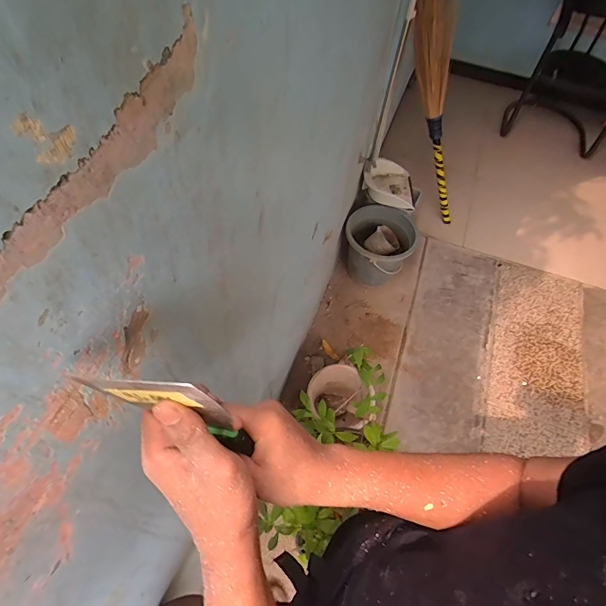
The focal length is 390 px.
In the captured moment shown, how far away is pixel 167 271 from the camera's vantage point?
360mm

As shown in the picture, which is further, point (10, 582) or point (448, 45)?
point (448, 45)

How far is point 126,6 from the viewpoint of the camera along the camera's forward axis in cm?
22.0

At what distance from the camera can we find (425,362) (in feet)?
5.597

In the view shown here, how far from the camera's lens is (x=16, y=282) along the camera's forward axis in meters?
0.208

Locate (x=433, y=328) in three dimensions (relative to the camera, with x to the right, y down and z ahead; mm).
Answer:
(606, 121, 1777)

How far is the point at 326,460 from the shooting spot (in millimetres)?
350

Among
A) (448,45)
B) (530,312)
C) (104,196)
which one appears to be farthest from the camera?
(530,312)

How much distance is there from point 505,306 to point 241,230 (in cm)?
172.2

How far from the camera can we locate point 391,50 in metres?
1.423

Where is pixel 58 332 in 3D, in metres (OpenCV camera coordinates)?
(-0.157, 0.019, 0.249)

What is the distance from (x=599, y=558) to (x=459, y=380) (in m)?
1.581

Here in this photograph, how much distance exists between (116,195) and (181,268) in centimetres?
13.0

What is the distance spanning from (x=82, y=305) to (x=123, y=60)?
155 millimetres

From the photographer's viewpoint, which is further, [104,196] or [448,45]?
[448,45]

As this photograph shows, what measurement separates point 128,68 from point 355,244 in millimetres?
1472

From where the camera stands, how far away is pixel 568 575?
21.0 centimetres

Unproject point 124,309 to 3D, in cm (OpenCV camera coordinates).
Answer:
(-14.3, 0.6, 31.2)

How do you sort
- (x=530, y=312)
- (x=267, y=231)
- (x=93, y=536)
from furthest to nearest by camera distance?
(x=530, y=312) > (x=267, y=231) > (x=93, y=536)

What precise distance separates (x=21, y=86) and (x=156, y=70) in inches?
4.23

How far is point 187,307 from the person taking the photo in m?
0.425

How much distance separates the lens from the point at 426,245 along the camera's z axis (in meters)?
2.050

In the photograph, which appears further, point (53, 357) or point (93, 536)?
point (93, 536)
